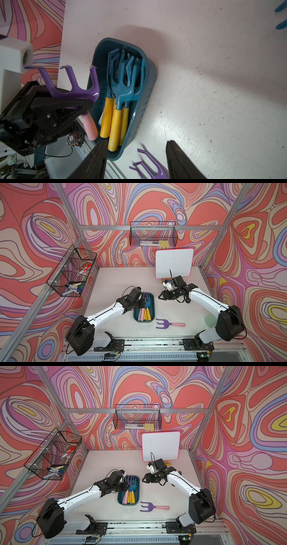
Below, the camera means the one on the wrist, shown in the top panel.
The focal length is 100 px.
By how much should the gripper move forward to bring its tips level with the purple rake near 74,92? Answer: 94 millimeters.
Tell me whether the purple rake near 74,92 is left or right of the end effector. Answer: Left.
